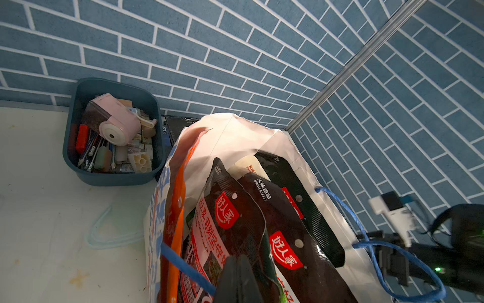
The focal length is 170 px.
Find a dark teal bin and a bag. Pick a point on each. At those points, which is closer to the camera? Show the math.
Dark teal bin: at (89, 87), depth ≈ 38.1 cm
Bag: at (236, 138), depth ≈ 21.8 cm
Comparison: 21.8 < 38.1
Closer to the camera: bag
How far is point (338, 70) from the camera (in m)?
0.68
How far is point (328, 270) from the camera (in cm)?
17.4
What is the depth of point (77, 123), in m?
0.34
